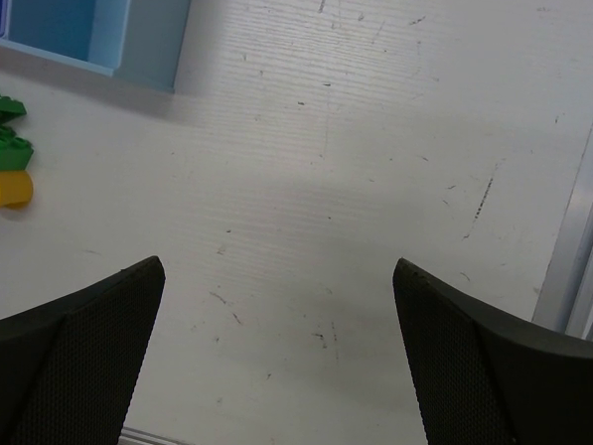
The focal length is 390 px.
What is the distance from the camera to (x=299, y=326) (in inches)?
12.04

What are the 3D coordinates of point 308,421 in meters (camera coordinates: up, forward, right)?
(-0.165, 0.320, 0.010)

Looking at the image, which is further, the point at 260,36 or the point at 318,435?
the point at 318,435

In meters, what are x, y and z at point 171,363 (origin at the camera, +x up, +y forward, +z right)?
(-0.119, 0.328, -0.106)

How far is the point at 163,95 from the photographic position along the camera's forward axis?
0.288 meters

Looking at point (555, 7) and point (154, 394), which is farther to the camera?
point (154, 394)

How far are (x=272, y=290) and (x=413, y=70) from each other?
0.189m

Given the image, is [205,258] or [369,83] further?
[205,258]

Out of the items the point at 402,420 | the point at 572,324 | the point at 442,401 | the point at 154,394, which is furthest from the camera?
the point at 154,394

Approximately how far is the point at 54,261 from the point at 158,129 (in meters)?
0.149

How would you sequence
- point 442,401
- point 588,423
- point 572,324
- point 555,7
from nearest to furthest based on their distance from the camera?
point 588,423 → point 442,401 → point 555,7 → point 572,324

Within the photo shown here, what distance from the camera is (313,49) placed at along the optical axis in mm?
268

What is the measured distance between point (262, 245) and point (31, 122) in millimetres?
211

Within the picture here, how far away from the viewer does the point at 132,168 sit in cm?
30.2

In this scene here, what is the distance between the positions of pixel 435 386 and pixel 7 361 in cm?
10.0

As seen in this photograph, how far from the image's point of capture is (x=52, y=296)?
1.091ft

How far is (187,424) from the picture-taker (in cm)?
33.7

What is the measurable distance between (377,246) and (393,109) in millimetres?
98

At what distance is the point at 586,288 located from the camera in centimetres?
27.7

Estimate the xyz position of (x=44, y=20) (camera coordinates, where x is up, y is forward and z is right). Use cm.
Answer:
(12.8, 24.2, -16.0)

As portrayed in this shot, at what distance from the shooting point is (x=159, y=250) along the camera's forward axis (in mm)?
311

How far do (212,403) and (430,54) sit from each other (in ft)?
1.051

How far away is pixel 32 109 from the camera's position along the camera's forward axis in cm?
30.5
